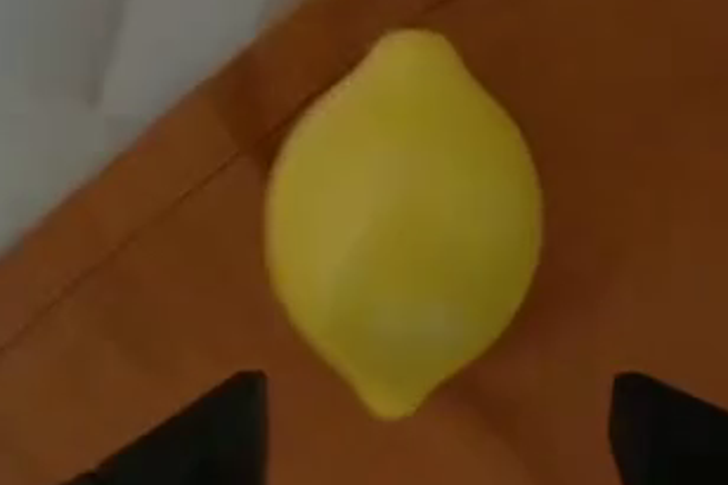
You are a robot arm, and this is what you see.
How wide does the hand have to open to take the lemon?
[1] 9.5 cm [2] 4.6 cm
2
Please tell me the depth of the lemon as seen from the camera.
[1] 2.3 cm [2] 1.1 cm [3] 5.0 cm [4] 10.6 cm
4
